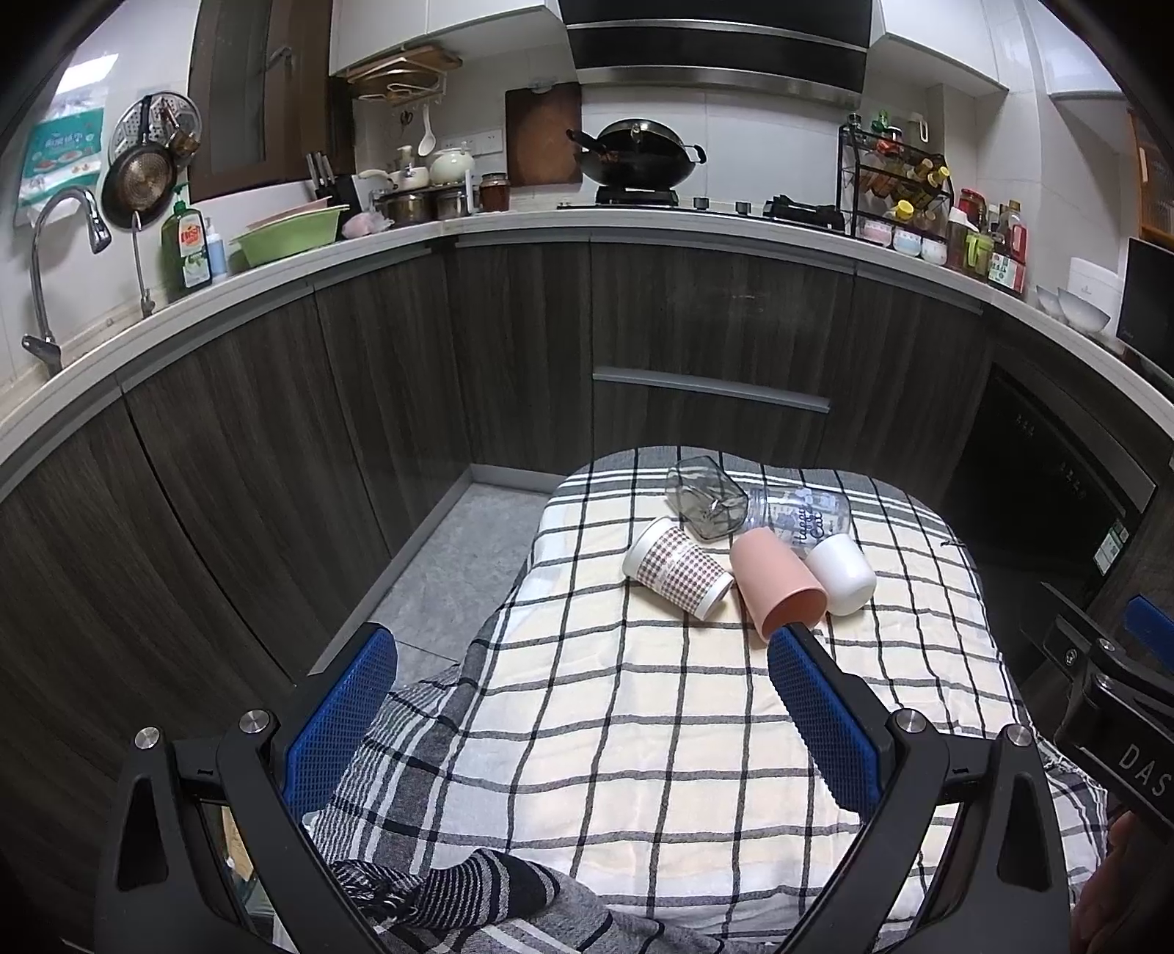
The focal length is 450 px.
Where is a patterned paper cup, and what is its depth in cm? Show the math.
Pixel: (677, 566)
Opposite edges: (638, 537), (722, 598)
Apparent size = √((722 - 638)² + (598 - 537)²) = 104 px
Actual size ≈ 9.7 cm
Distance = focal length · actual size / apparent size = 450 · 9.7 / 104 = 42.0 cm
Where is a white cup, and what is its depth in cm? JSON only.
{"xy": [842, 573], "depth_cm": 38.4}
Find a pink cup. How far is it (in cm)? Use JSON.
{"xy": [778, 580], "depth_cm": 36.9}
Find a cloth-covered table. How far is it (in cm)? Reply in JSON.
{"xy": [661, 734], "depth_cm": 32.2}
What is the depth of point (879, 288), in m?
0.74
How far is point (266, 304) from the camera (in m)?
0.54
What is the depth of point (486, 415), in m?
1.25
